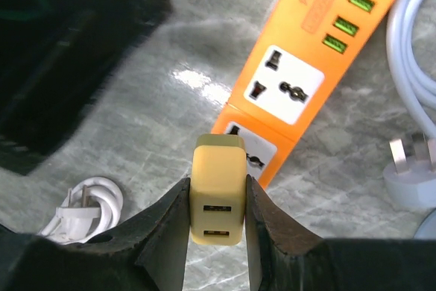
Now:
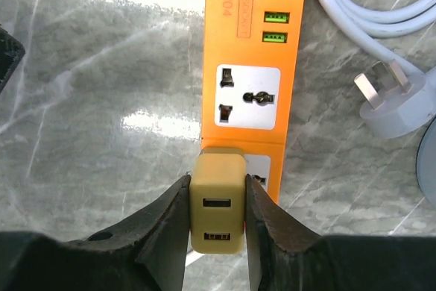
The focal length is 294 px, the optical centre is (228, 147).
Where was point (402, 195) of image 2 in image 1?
hidden
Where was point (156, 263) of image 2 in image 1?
on the gripper
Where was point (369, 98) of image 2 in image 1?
[396, 160]
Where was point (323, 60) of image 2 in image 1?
[371, 108]
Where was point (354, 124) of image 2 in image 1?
[375, 174]
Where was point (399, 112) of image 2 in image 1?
[418, 188]
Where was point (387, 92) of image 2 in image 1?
[416, 162]
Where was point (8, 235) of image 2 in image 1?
on the gripper
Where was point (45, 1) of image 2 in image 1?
out of view
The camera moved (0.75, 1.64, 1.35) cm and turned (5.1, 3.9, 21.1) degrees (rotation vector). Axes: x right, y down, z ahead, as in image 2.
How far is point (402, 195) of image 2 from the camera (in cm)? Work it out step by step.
Match in image 1: hidden, so can't triangulate
Depth ≈ 20.8 cm
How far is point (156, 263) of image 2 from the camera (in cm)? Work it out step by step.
Match in image 1: it moves with the camera, so can't triangulate
Depth ≈ 8.7 cm
